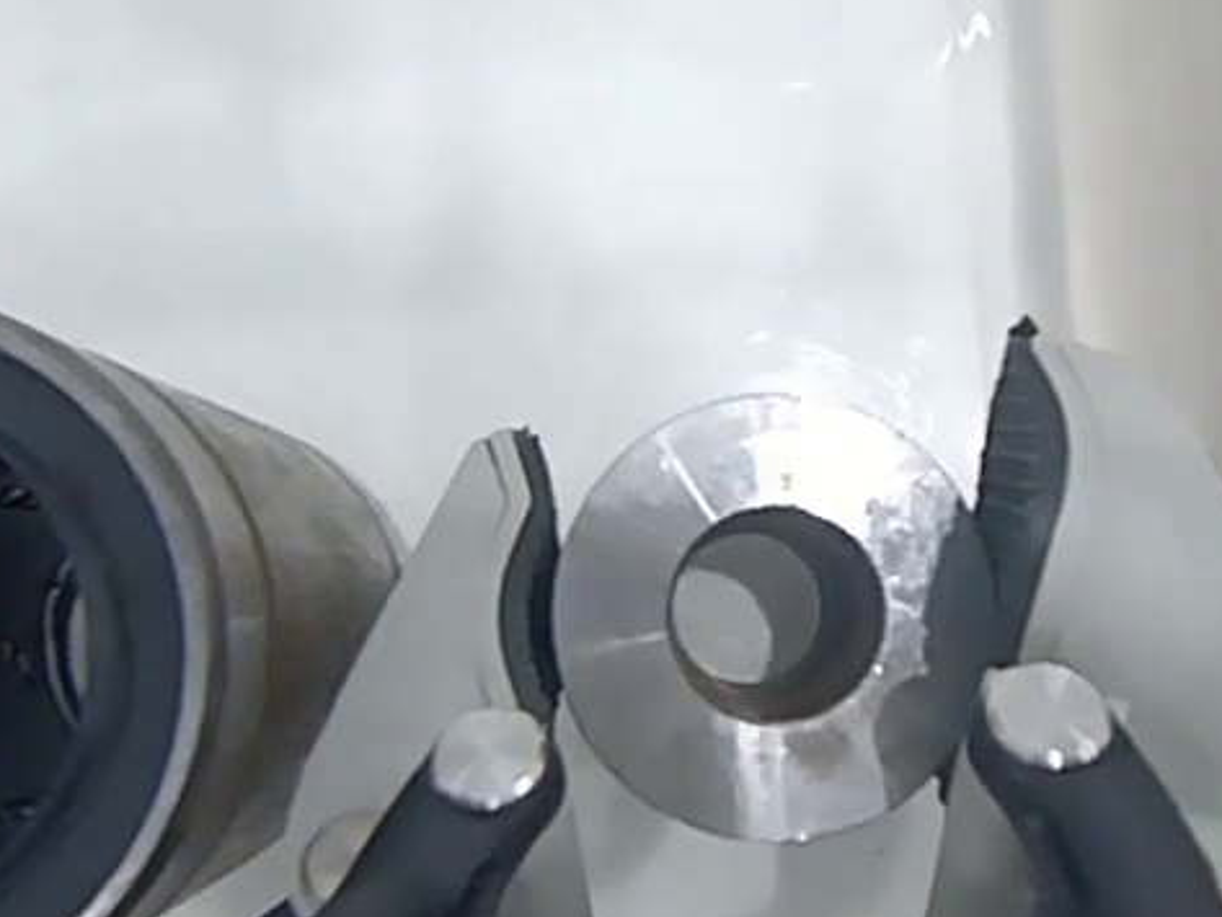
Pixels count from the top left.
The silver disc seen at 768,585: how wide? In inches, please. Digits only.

1.5

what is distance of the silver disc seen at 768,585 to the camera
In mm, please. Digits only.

112

